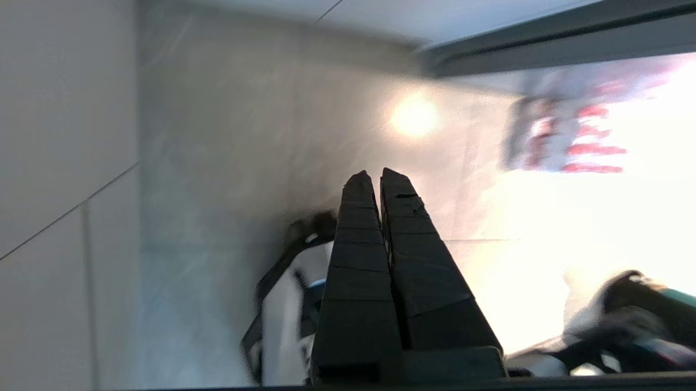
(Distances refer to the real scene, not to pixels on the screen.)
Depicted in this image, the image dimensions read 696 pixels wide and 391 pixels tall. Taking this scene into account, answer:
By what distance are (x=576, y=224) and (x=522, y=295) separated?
1.206 feet

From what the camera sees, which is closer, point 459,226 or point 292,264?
point 292,264

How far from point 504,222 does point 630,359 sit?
797 mm

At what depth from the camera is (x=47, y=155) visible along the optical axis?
0.395m

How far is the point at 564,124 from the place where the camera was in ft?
3.542

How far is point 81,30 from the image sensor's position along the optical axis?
18.68 inches

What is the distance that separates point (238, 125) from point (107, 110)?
1.124ft

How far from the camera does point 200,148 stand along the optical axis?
0.898 metres

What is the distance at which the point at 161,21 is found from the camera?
783 mm

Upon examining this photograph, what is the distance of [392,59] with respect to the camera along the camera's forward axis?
39.01 inches

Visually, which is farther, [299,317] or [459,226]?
[459,226]

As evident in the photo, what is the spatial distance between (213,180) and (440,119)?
27.16 inches

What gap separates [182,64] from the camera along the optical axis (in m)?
0.825

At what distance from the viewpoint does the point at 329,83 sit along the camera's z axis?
0.955m

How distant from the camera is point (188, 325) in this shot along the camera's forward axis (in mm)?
1033

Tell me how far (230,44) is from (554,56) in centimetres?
69.8

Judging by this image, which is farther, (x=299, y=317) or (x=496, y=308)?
(x=496, y=308)

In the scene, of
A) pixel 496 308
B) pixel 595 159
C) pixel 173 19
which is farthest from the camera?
pixel 496 308

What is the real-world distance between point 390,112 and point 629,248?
140.1 cm

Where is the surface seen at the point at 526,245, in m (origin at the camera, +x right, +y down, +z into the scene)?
(0.699, 0.173, 1.391)

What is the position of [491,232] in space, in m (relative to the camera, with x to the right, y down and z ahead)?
(0.528, 0.116, 1.311)

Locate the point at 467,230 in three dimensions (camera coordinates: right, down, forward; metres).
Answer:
(0.426, 0.105, 1.272)

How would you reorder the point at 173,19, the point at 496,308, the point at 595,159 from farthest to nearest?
the point at 496,308
the point at 595,159
the point at 173,19
